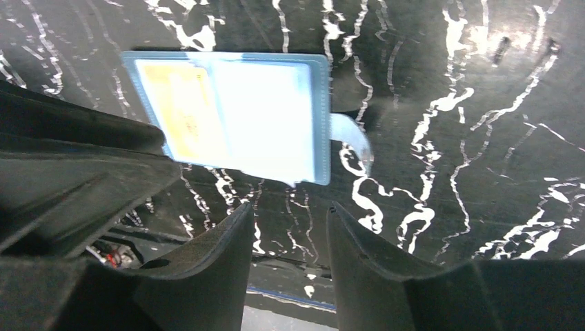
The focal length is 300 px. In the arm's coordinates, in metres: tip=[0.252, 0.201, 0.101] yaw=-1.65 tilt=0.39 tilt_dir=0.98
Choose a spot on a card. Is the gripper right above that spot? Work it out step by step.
Card: at (183, 110)
Spot straight below the gripper: (328, 126)
Gap right in the picture ≈ -0.117 m
Gap up in the picture ≈ -0.006 m, after correcting for the viewing angle (in raw pixels, the point is above the landing spot)
Picture right, in the arm's axes = (cos(yaw), sin(yaw)) = (cos(-1.65), sin(-1.65)) = (-0.079, -0.997)
Picture up, in the arm's axes = (-sin(yaw), cos(yaw)) = (0.997, -0.079)
Move = gap right × picture right + gap up × picture up = -0.117 × (-0.079, -0.997) + (-0.006) × (0.997, -0.079) = (0.003, 0.117) m
New position = tip + move = (0.252, 0.201) + (0.003, 0.117) = (0.255, 0.318) m
Length of the move = √(0.003² + 0.117²) = 0.117 m
Lined up (within 0.02 m)? 0.117 ≥ 0.02, so no
